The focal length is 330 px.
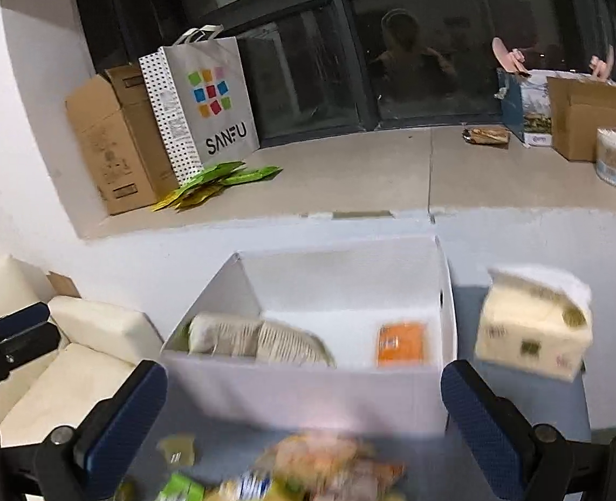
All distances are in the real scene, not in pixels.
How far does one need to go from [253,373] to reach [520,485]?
10.15 inches

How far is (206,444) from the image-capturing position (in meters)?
0.334

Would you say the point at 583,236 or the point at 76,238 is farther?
the point at 76,238

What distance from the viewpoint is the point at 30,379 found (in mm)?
855

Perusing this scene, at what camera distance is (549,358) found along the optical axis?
27.6cm

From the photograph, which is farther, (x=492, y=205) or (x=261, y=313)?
(x=261, y=313)

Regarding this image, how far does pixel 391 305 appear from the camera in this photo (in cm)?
45.7

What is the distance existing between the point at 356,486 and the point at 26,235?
140.6 cm

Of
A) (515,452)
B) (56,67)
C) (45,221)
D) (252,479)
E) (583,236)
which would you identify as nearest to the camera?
(515,452)

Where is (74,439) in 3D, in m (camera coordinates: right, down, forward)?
(-0.058, 0.046, 0.057)

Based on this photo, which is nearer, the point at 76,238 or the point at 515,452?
the point at 515,452

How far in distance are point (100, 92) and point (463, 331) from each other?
929 millimetres

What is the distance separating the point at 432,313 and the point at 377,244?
12.6 cm

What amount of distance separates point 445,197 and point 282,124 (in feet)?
2.437

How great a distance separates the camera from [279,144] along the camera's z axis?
3.454ft

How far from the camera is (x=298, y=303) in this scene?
50.0cm

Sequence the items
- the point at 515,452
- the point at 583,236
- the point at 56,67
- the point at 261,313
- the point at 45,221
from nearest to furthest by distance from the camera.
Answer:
the point at 515,452 < the point at 583,236 < the point at 261,313 < the point at 56,67 < the point at 45,221

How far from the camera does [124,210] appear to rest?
0.862 metres

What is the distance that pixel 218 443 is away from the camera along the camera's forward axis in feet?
1.093

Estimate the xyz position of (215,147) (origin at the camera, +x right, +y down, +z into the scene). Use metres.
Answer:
(-0.258, -0.291, 0.879)

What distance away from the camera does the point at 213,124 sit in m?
0.871

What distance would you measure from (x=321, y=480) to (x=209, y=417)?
0.637 ft

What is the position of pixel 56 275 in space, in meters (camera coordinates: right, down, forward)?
(-0.995, 0.085, 1.035)
